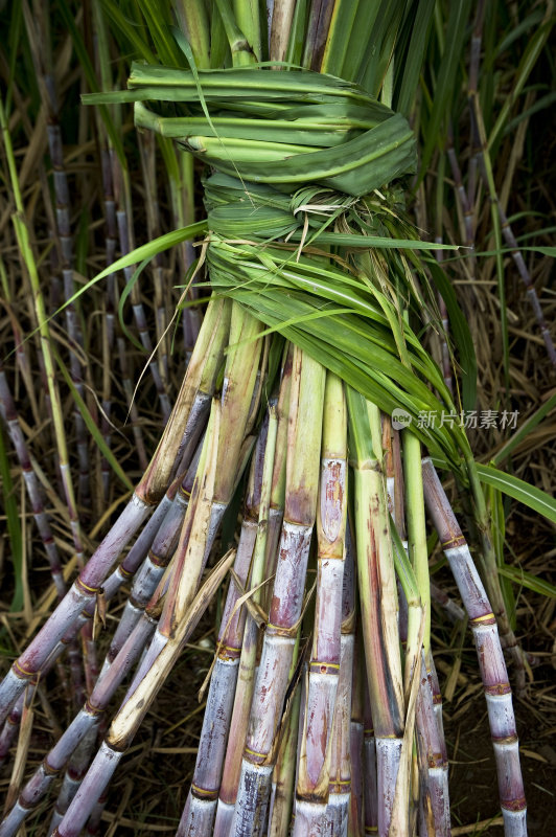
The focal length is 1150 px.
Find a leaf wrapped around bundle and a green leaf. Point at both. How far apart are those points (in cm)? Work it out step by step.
Leaf wrapped around bundle: at (277, 127), depth: about 114.2 cm
Green leaf: at (141, 255), depth: about 123.3 cm
Difference in the image plane: about 18.5 cm
Depth difference = 123.3 - 114.2 = 9.1 cm
Distance = sqrt(difference in the image plane^2 + depth difference^2) = sqrt(18.5^2 + 9.1^2) = 20.6 cm
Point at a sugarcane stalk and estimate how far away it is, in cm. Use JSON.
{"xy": [230, 654], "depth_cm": 126.7}
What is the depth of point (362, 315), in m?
1.200
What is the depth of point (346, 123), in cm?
114.2
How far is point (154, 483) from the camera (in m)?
1.327
